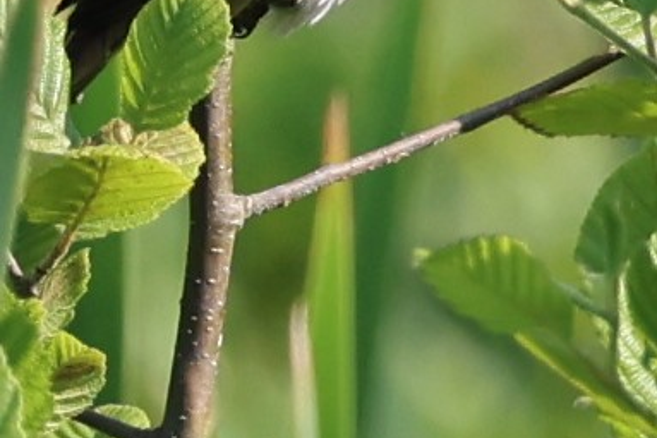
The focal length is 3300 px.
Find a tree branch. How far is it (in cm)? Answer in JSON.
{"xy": [421, 138], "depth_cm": 91.8}
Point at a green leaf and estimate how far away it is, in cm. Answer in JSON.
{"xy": [333, 328], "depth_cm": 95.7}
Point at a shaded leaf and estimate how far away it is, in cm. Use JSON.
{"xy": [656, 115], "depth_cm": 68.1}
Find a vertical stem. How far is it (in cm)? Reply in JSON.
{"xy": [196, 354], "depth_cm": 88.7}
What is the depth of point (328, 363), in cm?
95.0
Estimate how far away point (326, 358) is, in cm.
95.2
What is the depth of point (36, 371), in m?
0.73
